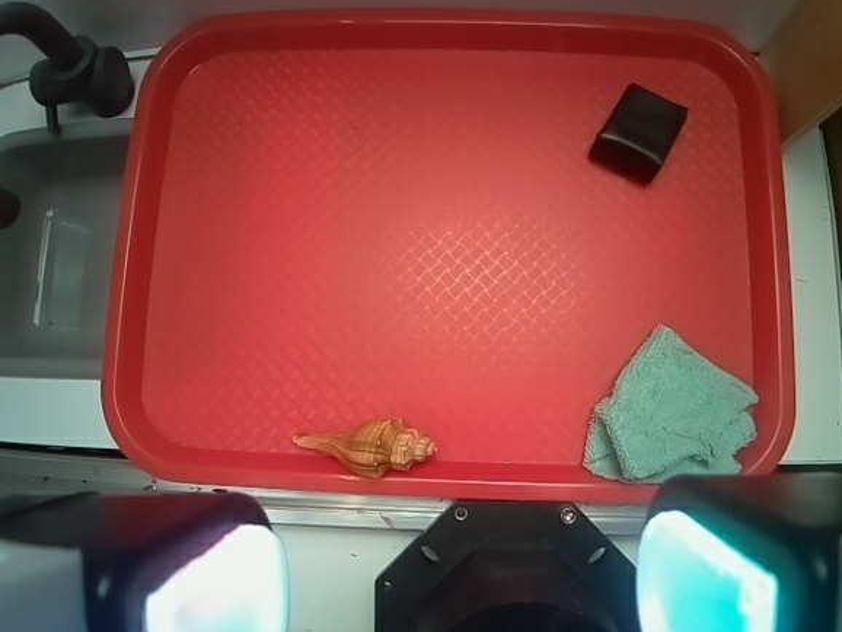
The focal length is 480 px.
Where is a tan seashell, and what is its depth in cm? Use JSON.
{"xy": [372, 447], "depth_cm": 27.0}
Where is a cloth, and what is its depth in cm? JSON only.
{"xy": [670, 409], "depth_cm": 27.7}
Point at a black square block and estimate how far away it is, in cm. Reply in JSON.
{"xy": [640, 133], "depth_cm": 29.3}
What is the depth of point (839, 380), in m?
0.29
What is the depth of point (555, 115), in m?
0.31
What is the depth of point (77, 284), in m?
0.32
